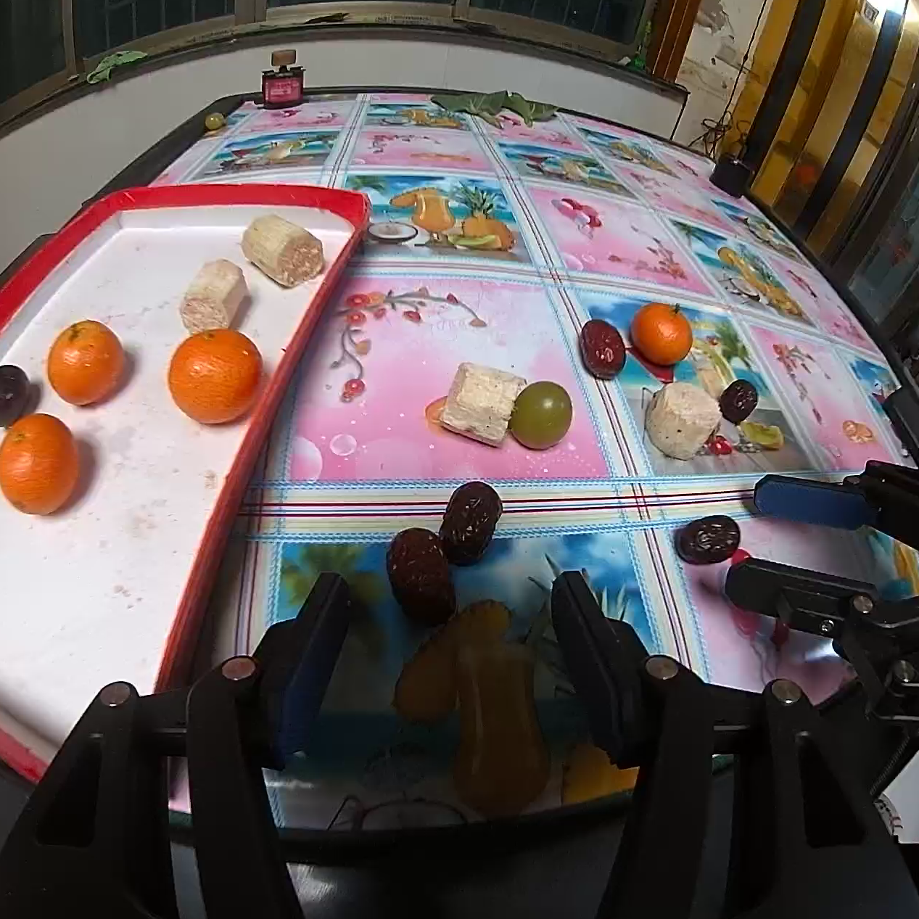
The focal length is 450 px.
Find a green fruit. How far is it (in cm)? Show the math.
Position in the image: (545, 415)
Opposite edges: (532, 450), (551, 380)
Apparent span = sqrt((551 - 532)^2 + (450 - 380)^2) = 73 px
Physical span ≈ 2.7 cm
Depth = focal length * physical span / apparent span = 450 * 2.7 / 73 = 16.6 cm
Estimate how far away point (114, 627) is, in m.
0.11
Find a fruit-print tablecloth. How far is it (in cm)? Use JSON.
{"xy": [472, 317], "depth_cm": 21.3}
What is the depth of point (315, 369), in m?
0.18
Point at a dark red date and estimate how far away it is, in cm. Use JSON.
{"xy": [421, 576], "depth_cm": 12.4}
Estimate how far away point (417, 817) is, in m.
0.10
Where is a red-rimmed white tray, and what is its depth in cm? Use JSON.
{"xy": [121, 534], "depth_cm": 12.5}
